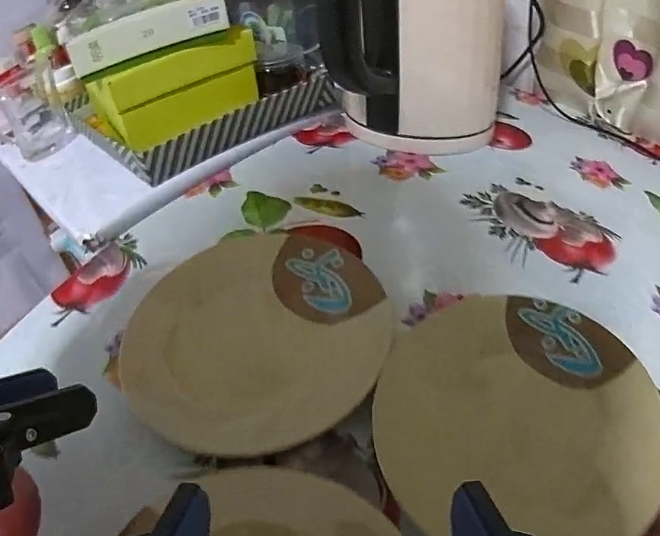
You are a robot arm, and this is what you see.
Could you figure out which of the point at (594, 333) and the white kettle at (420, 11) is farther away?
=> The white kettle at (420, 11).
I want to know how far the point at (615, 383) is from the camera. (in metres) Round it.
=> 0.20 metres.
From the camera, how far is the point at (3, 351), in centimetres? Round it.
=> 28 centimetres.
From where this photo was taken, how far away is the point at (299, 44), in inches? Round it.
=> 20 inches.
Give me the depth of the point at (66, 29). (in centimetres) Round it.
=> 66 centimetres.
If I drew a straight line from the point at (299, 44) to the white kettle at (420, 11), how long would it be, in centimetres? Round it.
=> 23 centimetres.
